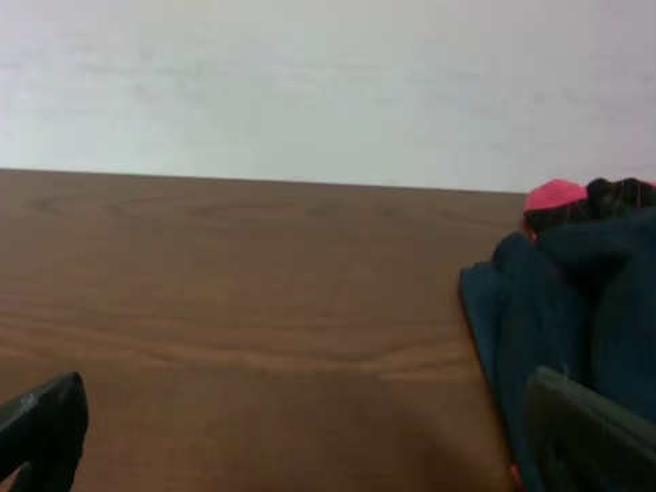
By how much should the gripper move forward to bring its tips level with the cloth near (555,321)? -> 20.8 cm
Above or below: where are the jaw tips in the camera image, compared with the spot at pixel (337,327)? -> below
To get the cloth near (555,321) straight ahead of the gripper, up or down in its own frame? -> down
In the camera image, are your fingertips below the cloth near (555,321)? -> yes
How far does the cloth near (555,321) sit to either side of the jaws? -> right 19.1 cm
